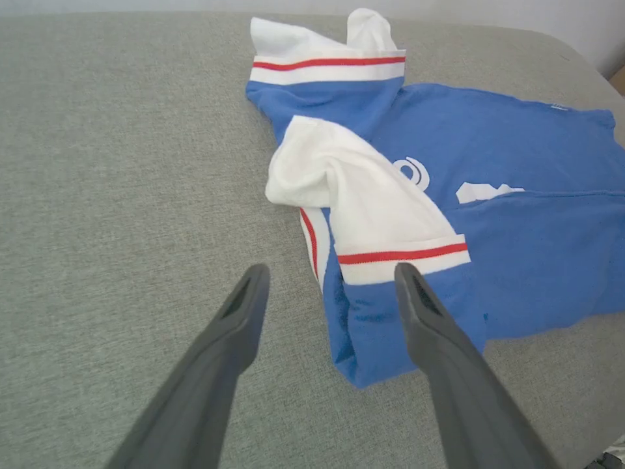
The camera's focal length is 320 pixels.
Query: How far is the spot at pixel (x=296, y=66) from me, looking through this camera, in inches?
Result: 8.8 in.
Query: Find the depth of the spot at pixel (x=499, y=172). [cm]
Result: 26.1 cm.
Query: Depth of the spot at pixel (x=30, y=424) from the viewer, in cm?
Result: 14.8 cm.
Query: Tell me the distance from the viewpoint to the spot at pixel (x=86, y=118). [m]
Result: 0.225 m.
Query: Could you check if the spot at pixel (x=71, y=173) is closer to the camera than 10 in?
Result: Yes.
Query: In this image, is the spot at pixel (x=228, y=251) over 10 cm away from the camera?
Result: Yes.
